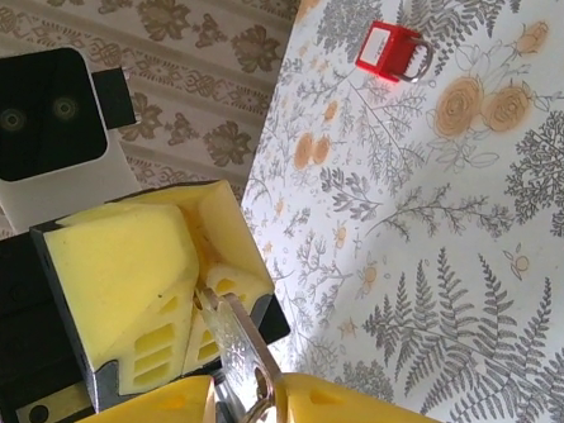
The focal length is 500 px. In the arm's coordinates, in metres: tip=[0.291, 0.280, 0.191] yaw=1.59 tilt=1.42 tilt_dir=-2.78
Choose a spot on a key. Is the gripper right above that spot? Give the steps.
Key: pixel (242, 331)
Spot straight below the gripper: right of the picture
Offset right in the picture: about 0.004 m
Offset up in the picture: about 0.012 m
Picture right, in the arm's axes = (cos(yaw), sin(yaw)) = (cos(1.59), sin(1.59)) = (-0.019, 1.000)
Picture up, in the arm's axes = (-sin(yaw), cos(yaw)) = (-1.000, -0.019)
Move = offset right * picture right + offset up * picture up = 0.004 * (-0.019, 1.000) + 0.012 * (-1.000, -0.019) = (-0.012, 0.004) m
Target = tip + move = (0.291, 0.280) + (-0.012, 0.004) = (0.279, 0.284) m
Length of the move = sqrt((-0.012)^2 + 0.004^2) = 0.013 m
Lined up (within 0.02 m)? 0.013 < 0.02, so yes
